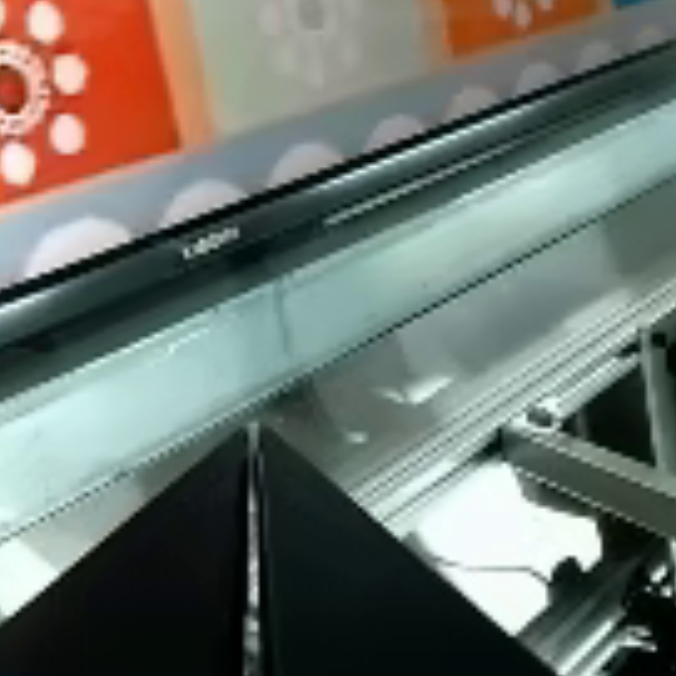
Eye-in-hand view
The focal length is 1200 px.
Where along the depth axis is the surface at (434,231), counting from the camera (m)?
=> 0.528 metres
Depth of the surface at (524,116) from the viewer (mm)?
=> 599 millimetres
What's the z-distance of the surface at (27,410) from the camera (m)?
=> 0.378 metres
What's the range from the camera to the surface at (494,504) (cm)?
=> 55.1 centimetres
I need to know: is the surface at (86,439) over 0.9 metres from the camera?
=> No
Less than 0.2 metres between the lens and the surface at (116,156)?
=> No
